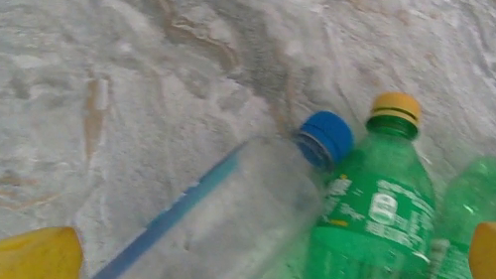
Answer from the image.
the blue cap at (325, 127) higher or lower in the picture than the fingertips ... higher
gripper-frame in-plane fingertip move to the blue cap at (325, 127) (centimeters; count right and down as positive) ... [2.9, 3.4]
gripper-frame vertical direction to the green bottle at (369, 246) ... down
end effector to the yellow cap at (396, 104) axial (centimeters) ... 14.3
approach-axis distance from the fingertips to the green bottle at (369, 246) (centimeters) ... 6.5
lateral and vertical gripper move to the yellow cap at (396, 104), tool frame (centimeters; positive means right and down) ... [7.5, 3.2]
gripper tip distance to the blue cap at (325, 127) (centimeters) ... 12.8
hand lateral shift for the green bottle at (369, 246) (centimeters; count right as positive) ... 4.5
